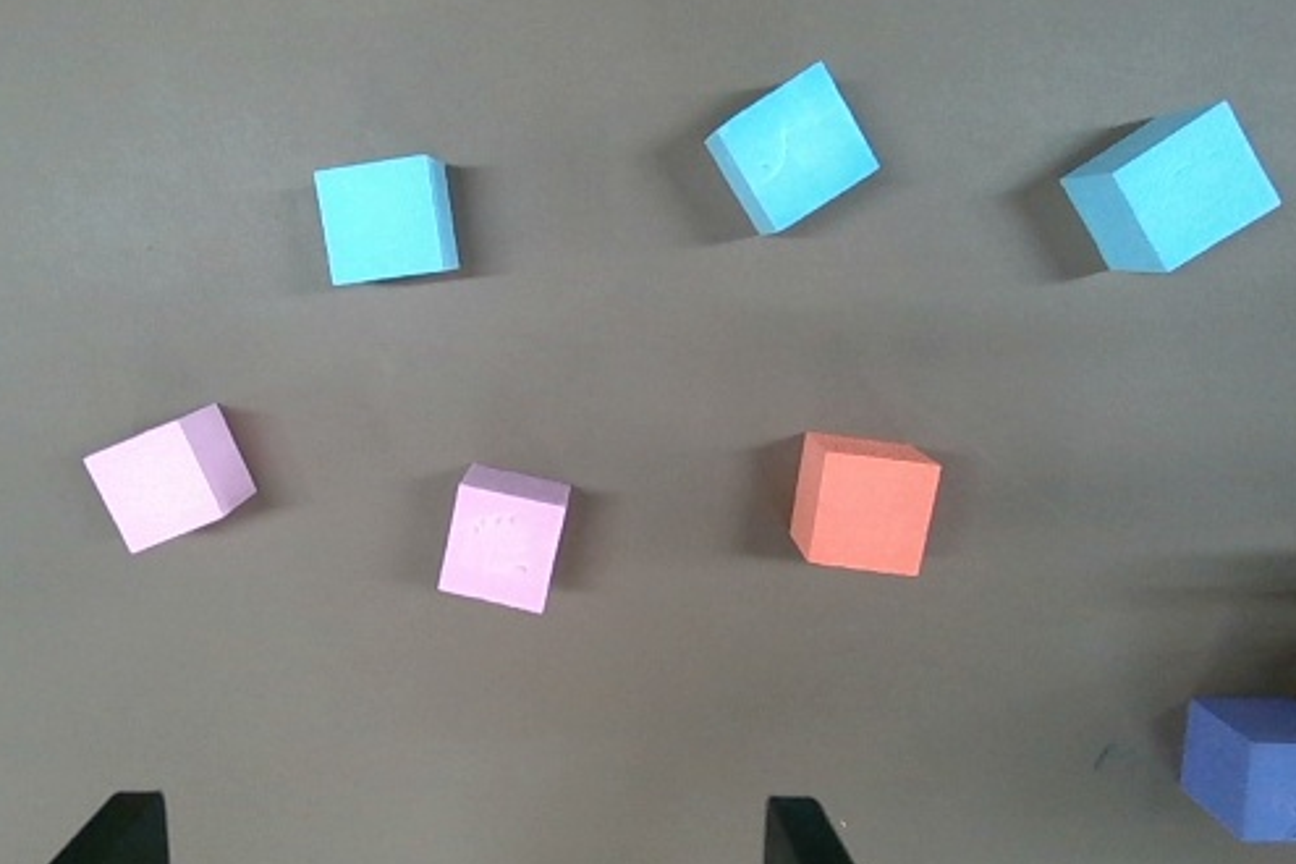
Could the gripper sweep through the whole left half of the photo and hit the orange block located at (867,493)?
No
Which horizontal direction in the image must a gripper holding the orange block located at (867,493) go to deliver it to the purple block located at (1268,768), right or left?
Right
If crop_x is updated from the purple block located at (1268,768)'s center x to the pink block located at (174,475)'s center x, does the crop move toward the left or right?
Left
To wedge a folded napkin into the gap between the light blue block located at (1182,184) and the pink block located at (174,475), which side of the light blue block located at (1182,184) should it go against, from the camera's view: left or right?
Left
